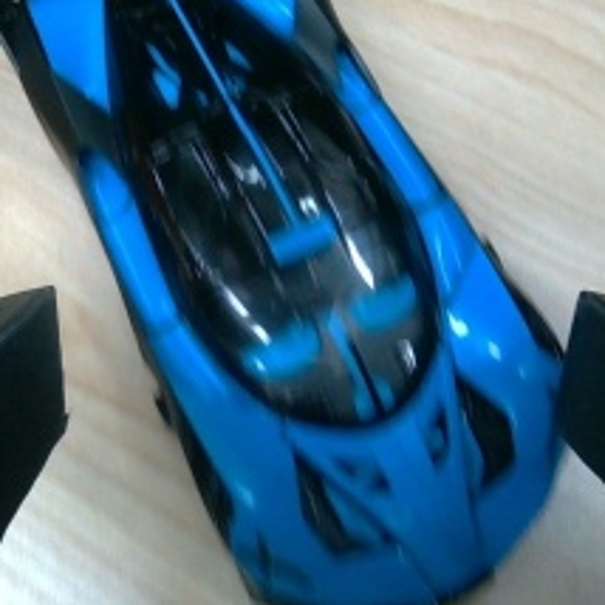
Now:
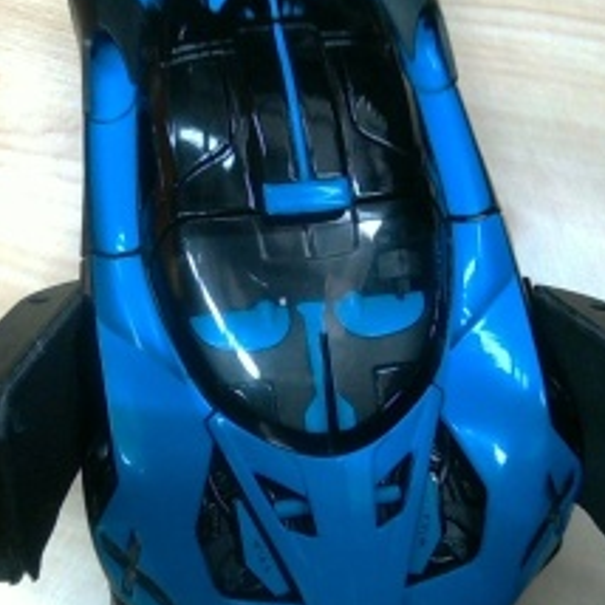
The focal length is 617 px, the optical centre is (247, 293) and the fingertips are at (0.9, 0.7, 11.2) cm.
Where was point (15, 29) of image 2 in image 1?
[7, 203]
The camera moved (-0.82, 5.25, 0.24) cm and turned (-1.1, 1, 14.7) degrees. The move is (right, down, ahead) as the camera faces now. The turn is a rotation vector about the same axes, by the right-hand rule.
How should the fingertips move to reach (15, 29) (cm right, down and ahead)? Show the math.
In image 1: (7, 203)
Lens distortion: small
With the camera's turn undone = (7, 203) rotated by (1.1, -1, -14.7) degrees = (-23, 256)
Disparity in y = 256 - 29 = 227 px
Pixels from centre = 256 - 293 = -37 px
Depth = (focal length · move down - pixels from centre · move ahead) / disparity = (617 · 5.25 - (-37) · 0.24) / 227 = (3239.25 - (-8.88)) / 227 = 3248.13 / 227 = 14.3 cm
Right of the camera = (x - centre x) · depth / focal length = (15 - 247) · 14.3 / 617 = -5.4 cm
Down from the camera = (y - centre y) · depth / focal length = (29 - 293) · 14.3 / 617 = -6.1 cm
From the fingertips = (right, down, depth) - fingertips = (-5.4, -6.1, 14.3) - (0.9, 0.7, 11.2) = (-6.3, -6.8, 3.1) cm
Would the fingertips close on that exact spot? no
